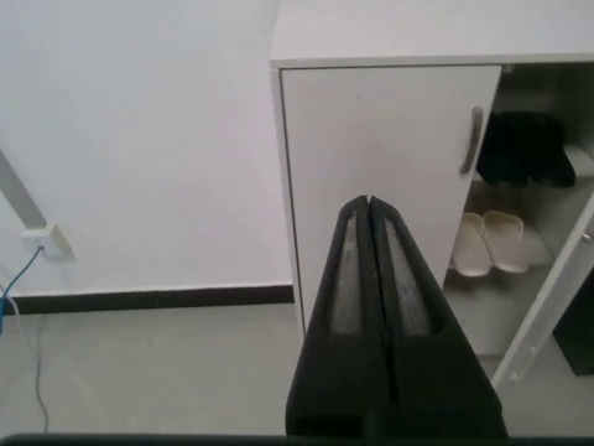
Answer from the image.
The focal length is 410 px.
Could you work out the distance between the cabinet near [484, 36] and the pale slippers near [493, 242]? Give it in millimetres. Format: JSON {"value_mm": 382}
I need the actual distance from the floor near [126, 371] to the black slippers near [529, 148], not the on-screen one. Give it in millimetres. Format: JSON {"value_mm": 874}
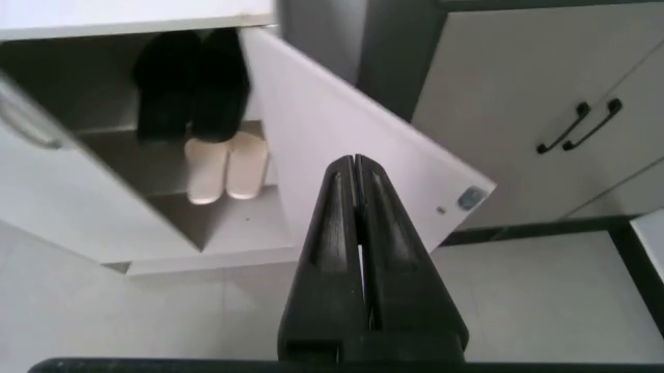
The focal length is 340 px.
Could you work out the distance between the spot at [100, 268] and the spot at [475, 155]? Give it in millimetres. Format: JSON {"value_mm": 1210}
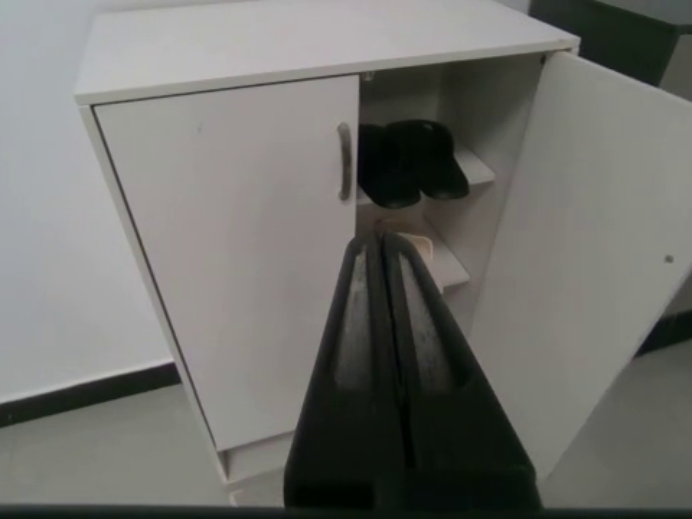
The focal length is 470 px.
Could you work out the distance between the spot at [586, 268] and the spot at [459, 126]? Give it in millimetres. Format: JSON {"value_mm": 273}
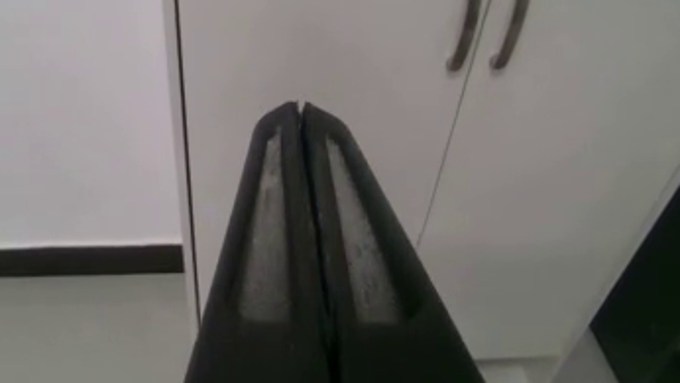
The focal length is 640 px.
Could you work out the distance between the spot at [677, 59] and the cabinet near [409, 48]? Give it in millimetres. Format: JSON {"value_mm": 206}
